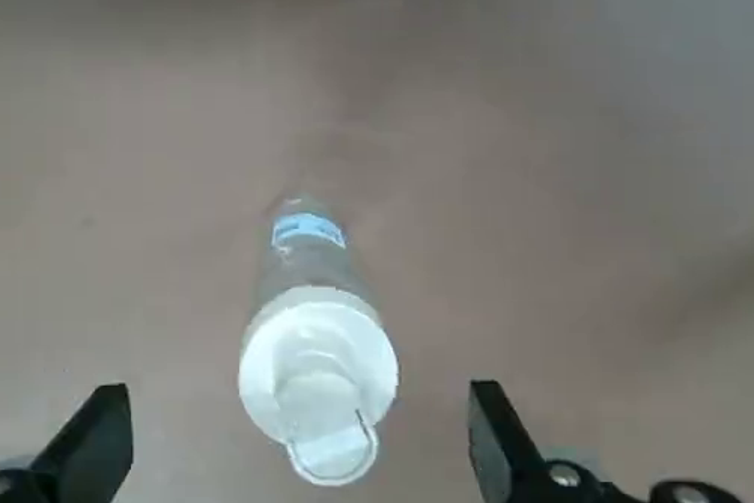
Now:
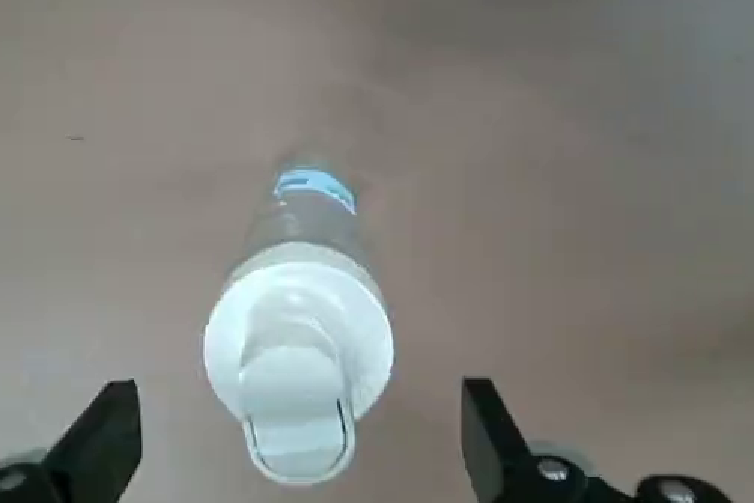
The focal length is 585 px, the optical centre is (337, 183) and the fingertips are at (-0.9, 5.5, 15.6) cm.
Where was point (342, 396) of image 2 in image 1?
[360, 406]
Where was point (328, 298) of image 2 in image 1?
[335, 330]
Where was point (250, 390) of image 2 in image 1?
[285, 416]
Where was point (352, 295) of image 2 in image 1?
[354, 323]
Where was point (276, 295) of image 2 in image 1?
[291, 335]
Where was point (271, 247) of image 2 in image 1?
[280, 294]
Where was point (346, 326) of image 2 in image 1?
[353, 349]
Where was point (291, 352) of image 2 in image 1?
[311, 379]
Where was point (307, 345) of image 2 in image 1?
[323, 371]
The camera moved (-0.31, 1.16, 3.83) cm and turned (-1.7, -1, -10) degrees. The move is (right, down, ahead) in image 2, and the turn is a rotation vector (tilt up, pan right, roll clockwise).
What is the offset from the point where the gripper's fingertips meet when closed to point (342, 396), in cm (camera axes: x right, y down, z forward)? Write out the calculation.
Match in image 1: (360, 406)
Lens distortion: small
Corrected for the turn = (360, 406) rotated by (1.7, 1, 10) degrees = (333, 388)
Shift in x = 333 - 342 = -9 px, too small to triangulate
Depth ≈ 14.7 cm
Right of the camera = (x - centre x) · depth / focal length = (342 - 337) · 14.7 / 585 = 0.1 cm
Down from the camera = (y - centre y) · depth / focal length = (396 - 183) · 14.7 / 585 = 5.4 cm
From the fingertips = (right, down, depth) - fingertips = (0.1, 5.4, 14.7) - (-0.9, 5.5, 15.6) = (1.0, -0.1, -0.9) cm
Between the fingers? yes
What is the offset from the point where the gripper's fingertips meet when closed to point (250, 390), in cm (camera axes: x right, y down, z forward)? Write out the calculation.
Match in image 1: (285, 416)
Lens distortion: small
Corrected for the turn = (285, 416) rotated by (1.7, 1, 10) degrees = (258, 384)
Shift in x = 258 - 250 = 8 px, too small to triangulate
Depth ≈ 14.4 cm
Right of the camera = (x - centre x) · depth / focal length = (250 - 337) · 14.4 / 585 = -2.1 cm
Down from the camera = (y - centre y) · depth / focal length = (390 - 183) · 14.4 / 585 = 5.1 cm
From the fingertips = (right, down, depth) - fingertips = (-2.1, 5.1, 14.4) - (-0.9, 5.5, 15.6) = (-1.2, -0.4, -1.2) cm
Between the fingers? yes
